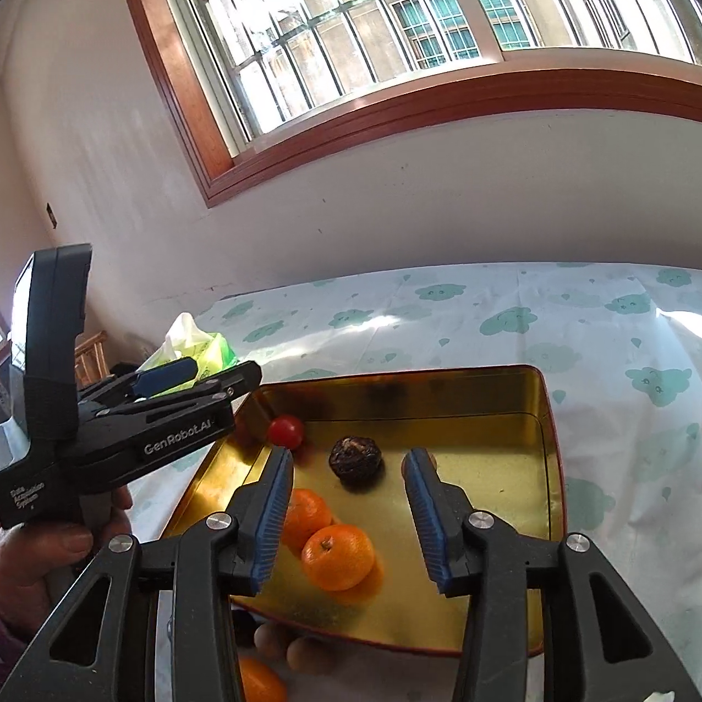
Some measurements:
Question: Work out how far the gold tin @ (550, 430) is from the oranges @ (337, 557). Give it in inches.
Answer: 5.5 in

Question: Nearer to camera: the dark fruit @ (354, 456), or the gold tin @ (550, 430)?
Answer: The gold tin

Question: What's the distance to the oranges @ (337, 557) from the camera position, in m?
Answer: 0.164 m

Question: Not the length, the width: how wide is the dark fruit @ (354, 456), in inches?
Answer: 1.5 in

